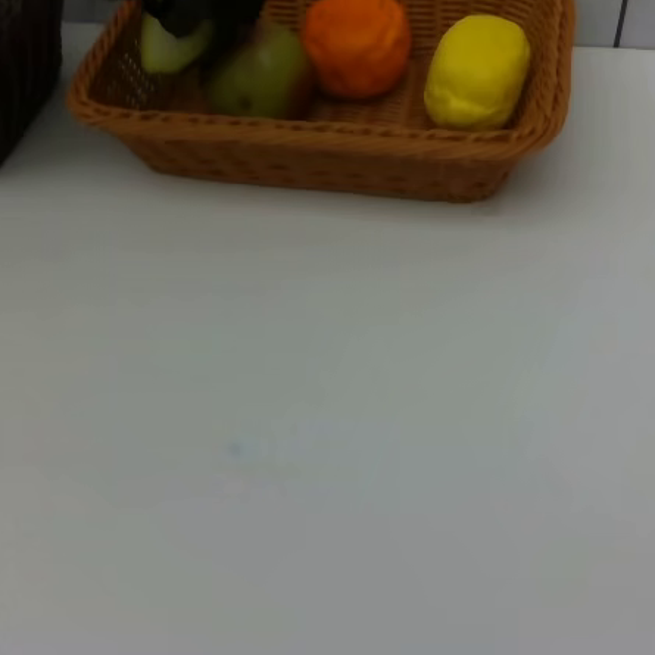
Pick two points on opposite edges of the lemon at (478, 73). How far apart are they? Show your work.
Real size ~ 5.6 cm
Edges: (433, 62), (523, 85)
Size in pixels = sqrt((523 - 433)**2 + (85 - 62)**2) = 93 px
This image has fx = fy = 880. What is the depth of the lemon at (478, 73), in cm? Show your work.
Distance from the camera = focal length * real size / size in pixels = 880 * 5.6 / 93 = 53.0 cm
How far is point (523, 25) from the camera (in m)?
0.60
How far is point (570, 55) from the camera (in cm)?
53.7
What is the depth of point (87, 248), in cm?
55.3
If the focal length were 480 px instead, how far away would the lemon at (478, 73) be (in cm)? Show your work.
Distance from the camera = focal length * real size / size in pixels = 480 * 5.6 / 93 = 28.9 cm
